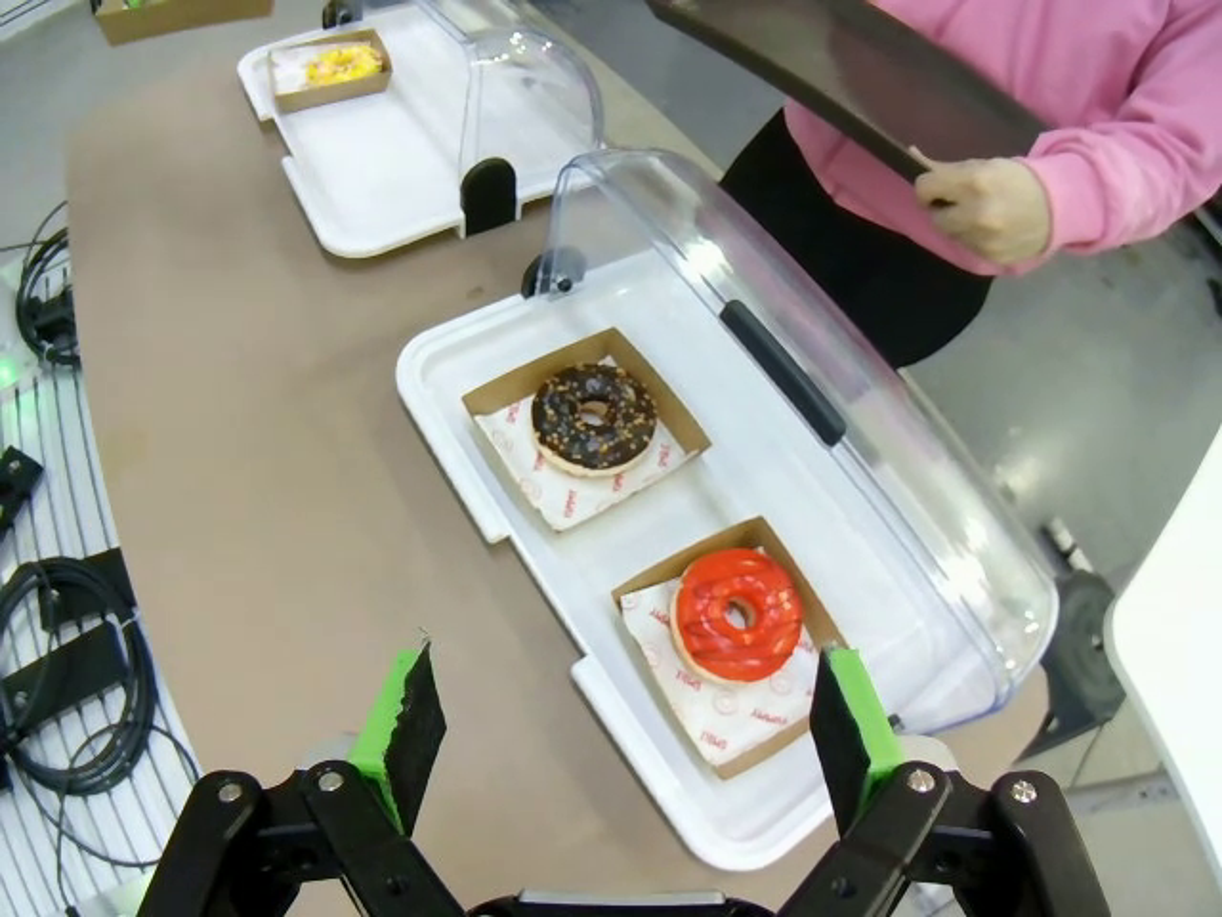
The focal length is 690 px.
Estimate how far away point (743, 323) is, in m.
0.354
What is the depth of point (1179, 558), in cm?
61.5
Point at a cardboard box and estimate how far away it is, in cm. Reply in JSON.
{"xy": [312, 96], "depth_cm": 65.6}
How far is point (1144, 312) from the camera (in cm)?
235.7
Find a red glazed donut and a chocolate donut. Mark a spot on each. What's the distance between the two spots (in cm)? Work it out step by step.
Red glazed donut: at (732, 581), depth ~ 45.6 cm
Chocolate donut: at (592, 411), depth ~ 51.0 cm
Gap in the image plane ~ 15.2 cm
Depth gap = 51.0 - 45.6 = 5.4 cm
Straight-line distance = sqrt(gap in the image plane**2 + depth gap**2) = sqrt(15.2**2 + 5.4**2) = 16.1 cm
